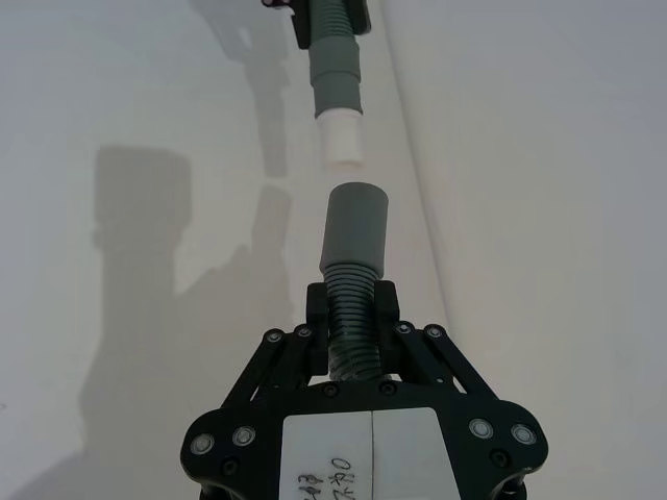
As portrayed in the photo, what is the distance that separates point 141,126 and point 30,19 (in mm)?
76

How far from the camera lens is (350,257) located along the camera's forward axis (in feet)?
0.543

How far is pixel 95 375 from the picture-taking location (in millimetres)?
207

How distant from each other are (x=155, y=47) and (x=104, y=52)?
32 millimetres

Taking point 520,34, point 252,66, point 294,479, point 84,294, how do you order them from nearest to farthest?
point 294,479 < point 84,294 < point 252,66 < point 520,34

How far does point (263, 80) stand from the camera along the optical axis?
0.303 metres

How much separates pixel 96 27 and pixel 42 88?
2.13 inches

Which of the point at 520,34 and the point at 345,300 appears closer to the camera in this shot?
the point at 345,300

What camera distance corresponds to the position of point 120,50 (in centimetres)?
24.4

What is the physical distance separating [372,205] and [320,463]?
0.347 feet

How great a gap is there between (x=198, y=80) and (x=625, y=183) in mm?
364

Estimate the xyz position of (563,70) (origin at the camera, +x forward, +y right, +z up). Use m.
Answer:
(0.409, 0.230, 0.181)

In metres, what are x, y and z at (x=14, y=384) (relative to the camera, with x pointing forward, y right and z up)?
(0.188, -0.149, -0.063)

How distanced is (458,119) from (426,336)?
0.414 m

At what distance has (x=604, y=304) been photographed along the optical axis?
369 millimetres

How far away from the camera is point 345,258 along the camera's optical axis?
0.544 ft

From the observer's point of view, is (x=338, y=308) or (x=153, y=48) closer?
(x=338, y=308)

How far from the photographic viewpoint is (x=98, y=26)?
241 mm

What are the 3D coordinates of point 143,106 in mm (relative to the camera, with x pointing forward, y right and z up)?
(243, -115, 86)

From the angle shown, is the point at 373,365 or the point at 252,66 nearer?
the point at 373,365

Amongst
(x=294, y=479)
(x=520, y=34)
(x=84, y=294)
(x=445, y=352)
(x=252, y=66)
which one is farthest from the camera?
(x=520, y=34)

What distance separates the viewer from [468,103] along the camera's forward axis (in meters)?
0.486

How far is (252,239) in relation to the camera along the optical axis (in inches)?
10.66
